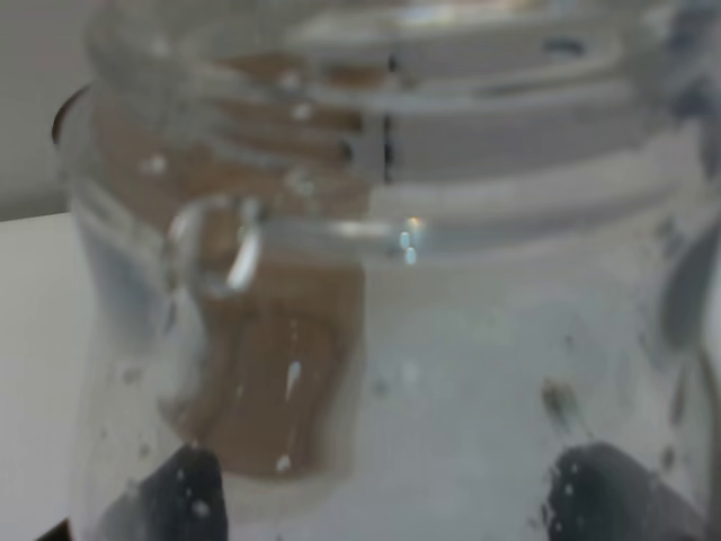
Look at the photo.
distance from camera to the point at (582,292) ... 23.1 centimetres.
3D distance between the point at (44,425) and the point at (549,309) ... 15.6 centimetres.
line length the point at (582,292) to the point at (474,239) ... 4.1 centimetres.
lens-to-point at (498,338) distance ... 21.8 centimetres.
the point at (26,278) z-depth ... 24.6 centimetres.
